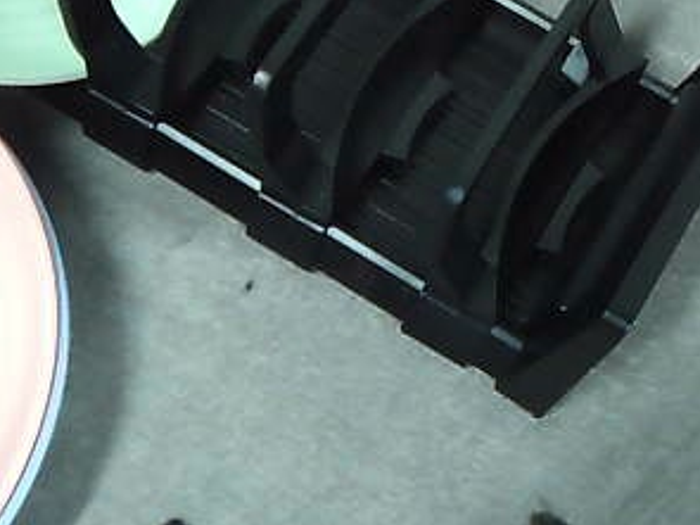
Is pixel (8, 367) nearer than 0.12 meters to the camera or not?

No.

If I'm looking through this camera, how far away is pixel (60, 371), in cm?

About 28.1 centimeters.

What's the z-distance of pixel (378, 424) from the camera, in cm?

About 31.7 centimeters.

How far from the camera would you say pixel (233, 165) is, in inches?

About 12.5 inches.

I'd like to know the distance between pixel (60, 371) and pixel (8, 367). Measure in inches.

About 0.8 inches.

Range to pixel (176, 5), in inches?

About 12.6 inches.

